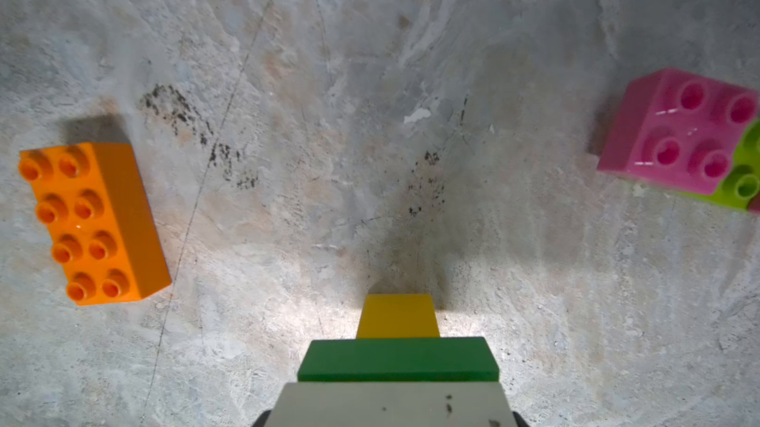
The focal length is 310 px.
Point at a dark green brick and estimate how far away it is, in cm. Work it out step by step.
Pixel: (435, 360)
Edge pixels: (303, 359), (494, 359)
Size in the image = 494 − 303 = 191 px
Real size ≈ 6.1 cm
Distance from the camera = focal length × real size ÷ size in the image = 310 × 6.1 ÷ 191 = 9.9 cm
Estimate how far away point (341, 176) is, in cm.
13.8
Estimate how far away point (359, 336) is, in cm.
11.7
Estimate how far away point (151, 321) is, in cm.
15.7
